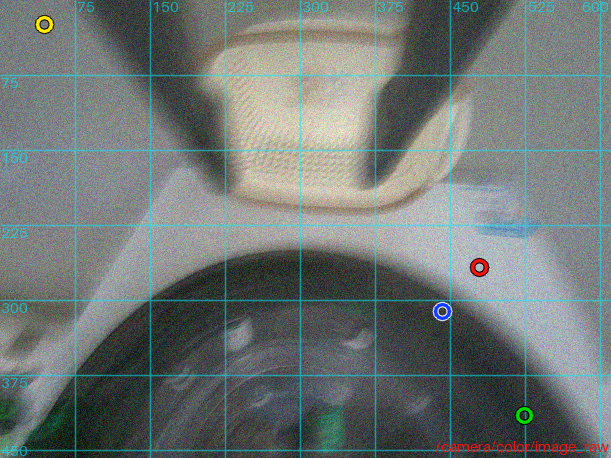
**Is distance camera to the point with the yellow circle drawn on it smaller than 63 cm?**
Yes

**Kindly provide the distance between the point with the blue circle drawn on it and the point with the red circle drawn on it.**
The straight-line distance between the point with the blue circle drawn on it and the point with the red circle drawn on it is 10.9 cm.

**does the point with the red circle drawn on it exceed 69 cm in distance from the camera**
No

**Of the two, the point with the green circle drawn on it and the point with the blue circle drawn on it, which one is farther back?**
In terms of distance to the camera, between the point with the green circle drawn on it and the point with the blue circle drawn on it the larger belongs to the point with the blue circle drawn on it.

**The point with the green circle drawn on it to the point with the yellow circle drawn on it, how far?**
The vector from the point with the green circle drawn on it to the point with the yellow circle drawn on it has a length of 72.7 cm.

